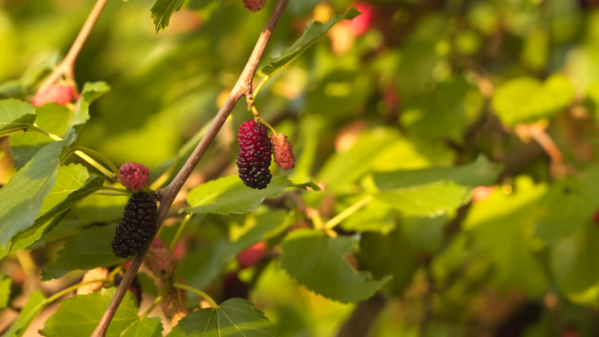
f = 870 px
Prompt: How far is the green leaf at [434, 187] from me, looking through this camera (m)? Number only.
Response: 0.353

Prompt: Has the pink unripe mulberry at [55, 95] got more than 0.2 meters of space between it and the camera? Yes or no?
Response: yes

Prompt: Estimate the distance that separates the pink unripe mulberry at [55, 95] and the green leaf at [434, 187]. Use m. Number only.
Response: 0.155

Prompt: I need to know: is the black ripe mulberry at [254, 155] over 0.2 meters from the camera? Yes or no?
Response: yes

Prompt: Please tell me the depth of the sunlit leaf at [326, 266] as seen from the camera. Use m. Number only.
Response: 0.319

Prompt: The point at [159, 12] or the point at [401, 181]: which one is farther away from the camera?
Response: point at [401, 181]

Prompt: What distance separates the point at [385, 192] from the camera (m)? Number only.
Response: 0.356

Prompt: Report the depth value at the point at [436, 124]. Use m. Number only.
Response: 0.452

